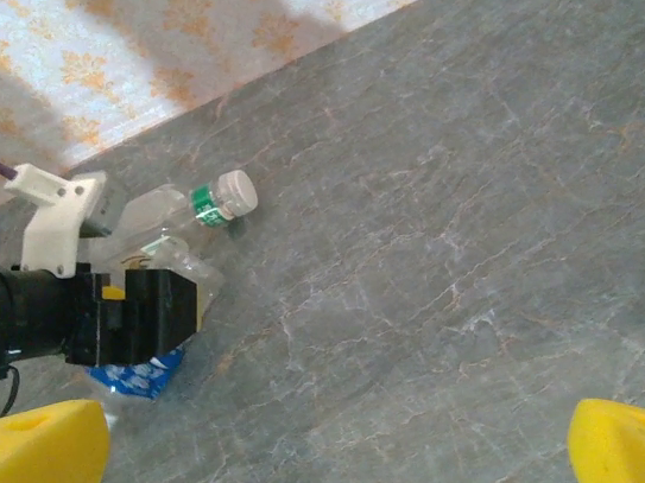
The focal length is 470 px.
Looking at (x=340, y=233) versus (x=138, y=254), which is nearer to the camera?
(x=340, y=233)

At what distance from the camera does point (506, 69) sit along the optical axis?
1.345 ft

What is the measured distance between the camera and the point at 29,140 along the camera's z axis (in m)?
0.61

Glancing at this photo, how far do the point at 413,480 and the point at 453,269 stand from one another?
0.14 m

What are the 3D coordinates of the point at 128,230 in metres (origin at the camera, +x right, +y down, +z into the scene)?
(-0.179, -0.010, 0.433)

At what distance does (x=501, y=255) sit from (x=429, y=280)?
5.5 centimetres

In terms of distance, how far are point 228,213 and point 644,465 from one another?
0.39 meters

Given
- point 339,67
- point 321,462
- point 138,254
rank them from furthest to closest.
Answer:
point 339,67
point 138,254
point 321,462

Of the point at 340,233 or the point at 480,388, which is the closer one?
the point at 480,388

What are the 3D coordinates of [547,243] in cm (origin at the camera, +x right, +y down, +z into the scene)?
(15.8, 0.2, 32.1)

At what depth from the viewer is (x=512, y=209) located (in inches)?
13.53

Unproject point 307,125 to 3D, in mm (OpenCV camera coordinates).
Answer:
(-16, -121, 484)

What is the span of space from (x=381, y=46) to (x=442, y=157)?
17.3 cm

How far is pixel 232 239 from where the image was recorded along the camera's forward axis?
45.0 cm

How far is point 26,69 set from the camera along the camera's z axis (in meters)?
0.53

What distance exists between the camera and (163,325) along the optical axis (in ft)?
1.01

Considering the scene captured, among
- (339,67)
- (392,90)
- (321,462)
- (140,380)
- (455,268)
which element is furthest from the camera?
(339,67)

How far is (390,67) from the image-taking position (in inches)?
18.64

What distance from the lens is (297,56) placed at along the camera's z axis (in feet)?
1.80

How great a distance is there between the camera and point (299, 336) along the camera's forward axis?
369 millimetres

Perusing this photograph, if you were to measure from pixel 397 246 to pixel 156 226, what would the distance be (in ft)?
0.72

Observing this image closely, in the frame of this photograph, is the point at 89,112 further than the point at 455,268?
Yes

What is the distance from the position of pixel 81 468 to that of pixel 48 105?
600 mm
